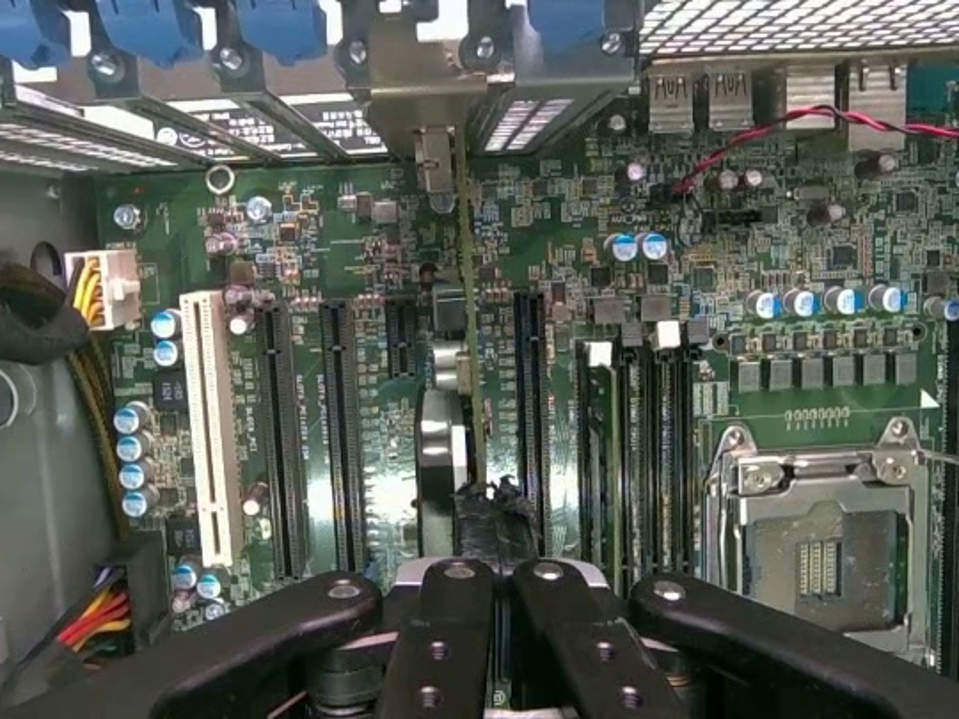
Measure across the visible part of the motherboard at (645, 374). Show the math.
Real size ≈ 27.7 cm
Endpoints: (113, 347), (951, 391)
Size in pixels = √((951 - 113)² + (391 - 347)²) = 839 px
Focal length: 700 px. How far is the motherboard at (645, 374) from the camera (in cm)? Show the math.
Distance from the camera = focal length × real size / size in pixels = 700 × 27.7 / 839 = 23.1 cm
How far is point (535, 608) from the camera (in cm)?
9.7
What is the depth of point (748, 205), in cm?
22.4
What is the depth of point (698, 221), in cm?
22.4
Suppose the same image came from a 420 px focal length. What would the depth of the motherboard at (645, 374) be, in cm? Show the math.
Distance from the camera = focal length × real size / size in pixels = 420 × 27.7 / 839 = 13.9 cm
